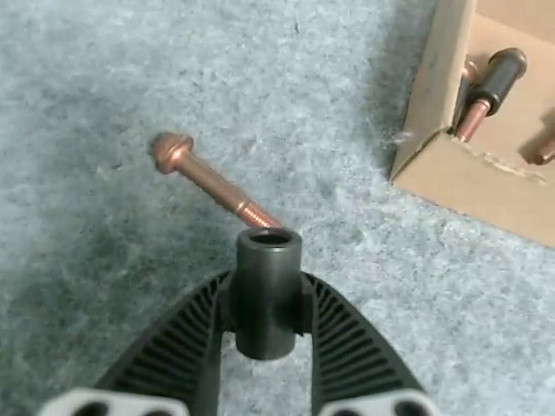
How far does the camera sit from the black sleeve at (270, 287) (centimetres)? 11.2cm
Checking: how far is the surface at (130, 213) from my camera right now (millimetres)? 163mm
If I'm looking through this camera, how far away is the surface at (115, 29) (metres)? 0.198m
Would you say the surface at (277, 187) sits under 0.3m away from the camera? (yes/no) Yes
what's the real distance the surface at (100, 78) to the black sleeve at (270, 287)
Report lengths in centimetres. 13.9cm
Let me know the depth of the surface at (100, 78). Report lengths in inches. 7.3in
